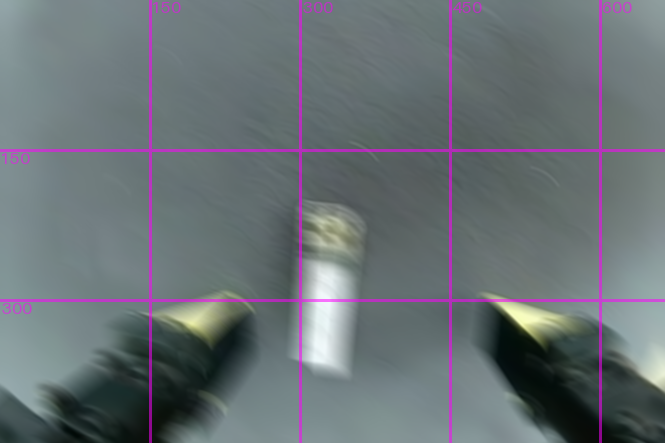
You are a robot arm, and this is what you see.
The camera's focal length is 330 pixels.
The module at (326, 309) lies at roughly 10 cm from the camera.
